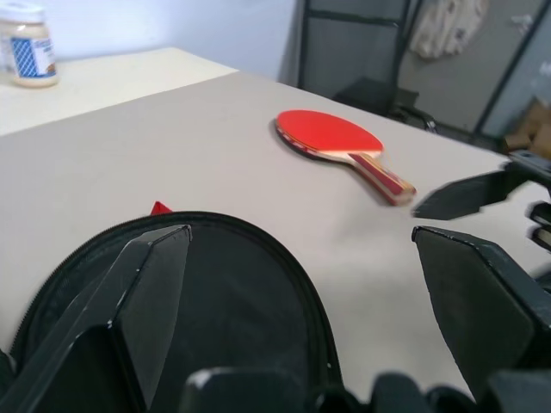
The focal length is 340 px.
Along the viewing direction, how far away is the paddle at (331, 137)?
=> approx. 18.4 in
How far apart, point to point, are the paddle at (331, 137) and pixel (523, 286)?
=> approx. 16.5 in
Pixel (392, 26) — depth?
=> approx. 43.2 in
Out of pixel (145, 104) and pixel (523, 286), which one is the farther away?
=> pixel (145, 104)
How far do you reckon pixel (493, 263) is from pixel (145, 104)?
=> approx. 20.0 in
